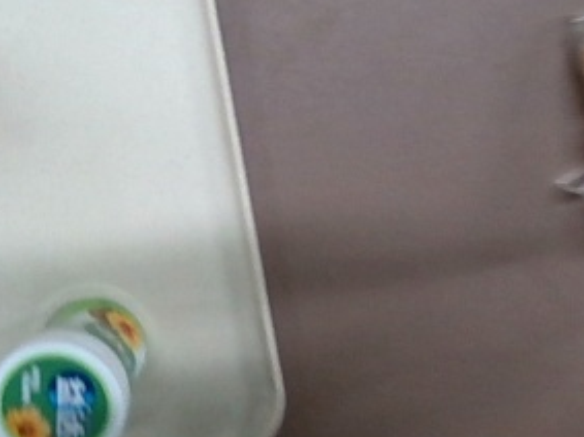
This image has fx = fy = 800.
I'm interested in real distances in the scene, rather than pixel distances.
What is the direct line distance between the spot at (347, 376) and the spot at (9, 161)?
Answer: 195 millimetres
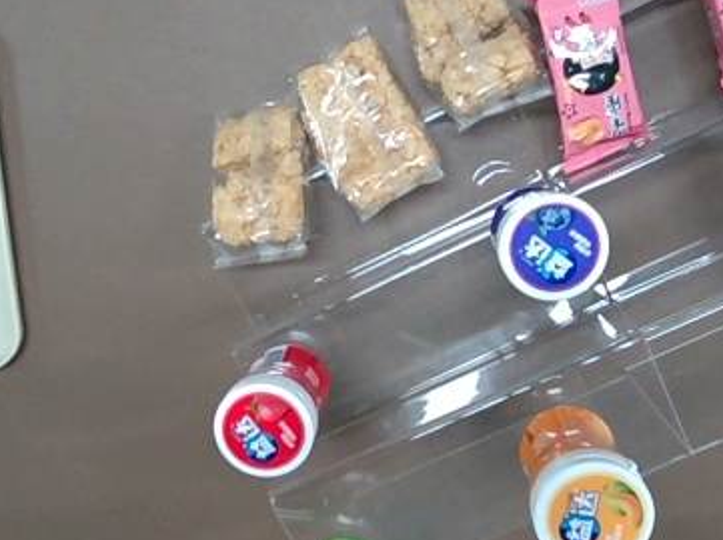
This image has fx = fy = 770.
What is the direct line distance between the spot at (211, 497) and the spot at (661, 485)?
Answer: 350 millimetres
